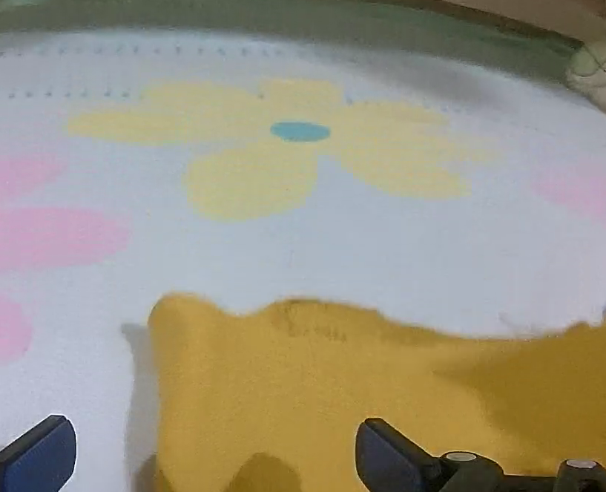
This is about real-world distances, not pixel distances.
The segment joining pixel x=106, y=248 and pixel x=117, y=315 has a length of 50 mm.
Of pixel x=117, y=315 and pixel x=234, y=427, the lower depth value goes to pixel x=234, y=427.
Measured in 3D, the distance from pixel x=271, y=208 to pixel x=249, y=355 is 125 mm.
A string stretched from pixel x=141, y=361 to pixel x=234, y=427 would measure 49 mm.
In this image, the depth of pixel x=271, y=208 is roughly 310 mm.
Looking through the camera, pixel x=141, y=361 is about 199 mm away.
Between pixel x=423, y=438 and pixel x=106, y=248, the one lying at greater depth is pixel x=106, y=248.
